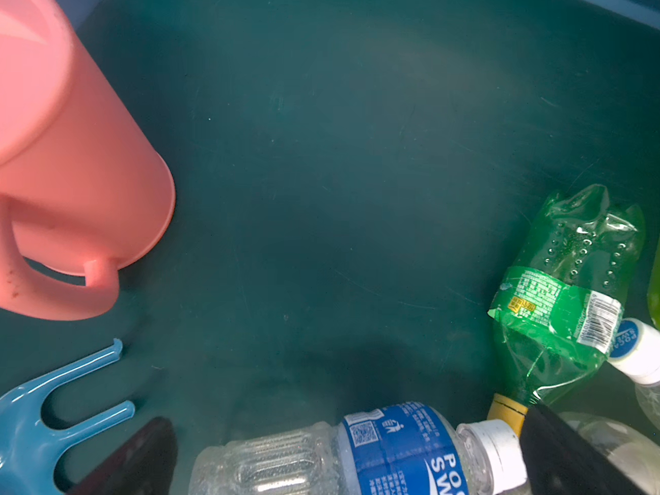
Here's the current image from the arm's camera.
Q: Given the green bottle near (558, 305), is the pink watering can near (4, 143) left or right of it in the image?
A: left
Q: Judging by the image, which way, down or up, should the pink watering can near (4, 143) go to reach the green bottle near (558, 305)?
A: down
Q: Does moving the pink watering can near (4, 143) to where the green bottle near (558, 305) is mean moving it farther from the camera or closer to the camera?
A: farther
